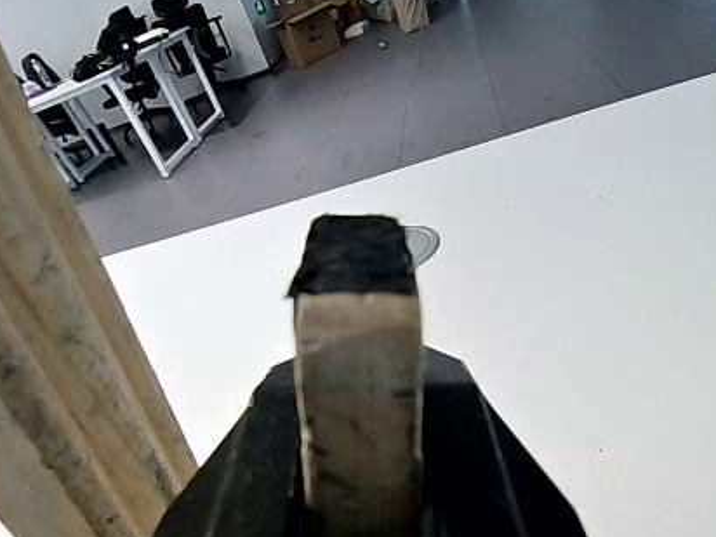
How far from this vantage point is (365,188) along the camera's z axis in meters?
0.46

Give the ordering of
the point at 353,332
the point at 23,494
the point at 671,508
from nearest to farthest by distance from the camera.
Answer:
the point at 353,332, the point at 23,494, the point at 671,508

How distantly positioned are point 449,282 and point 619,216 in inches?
4.07

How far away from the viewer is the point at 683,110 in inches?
14.74

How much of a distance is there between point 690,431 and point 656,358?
38 millimetres

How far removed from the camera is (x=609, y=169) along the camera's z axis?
0.35 meters

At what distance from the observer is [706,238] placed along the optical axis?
26.2 centimetres

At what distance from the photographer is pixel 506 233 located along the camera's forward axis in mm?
328

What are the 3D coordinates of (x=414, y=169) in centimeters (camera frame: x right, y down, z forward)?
(4.8, -8.3, 45.8)

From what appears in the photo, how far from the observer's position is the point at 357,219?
73 mm

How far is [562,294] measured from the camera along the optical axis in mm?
265

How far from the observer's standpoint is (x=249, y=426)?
0.07 m

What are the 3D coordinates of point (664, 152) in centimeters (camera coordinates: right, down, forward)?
(19.5, -7.3, 34.1)

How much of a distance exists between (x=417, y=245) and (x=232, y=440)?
11.66 inches

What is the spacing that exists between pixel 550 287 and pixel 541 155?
158 millimetres

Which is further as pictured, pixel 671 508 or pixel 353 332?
pixel 671 508

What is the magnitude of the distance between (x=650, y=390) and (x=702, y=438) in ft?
0.09

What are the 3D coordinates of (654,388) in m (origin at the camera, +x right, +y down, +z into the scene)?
(0.117, 0.047, 0.201)

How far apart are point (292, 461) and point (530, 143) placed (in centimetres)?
40.4

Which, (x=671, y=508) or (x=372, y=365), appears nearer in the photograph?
(x=372, y=365)

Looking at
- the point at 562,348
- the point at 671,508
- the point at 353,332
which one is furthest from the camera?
the point at 562,348

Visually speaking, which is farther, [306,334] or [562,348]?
[562,348]

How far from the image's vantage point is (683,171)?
0.32m
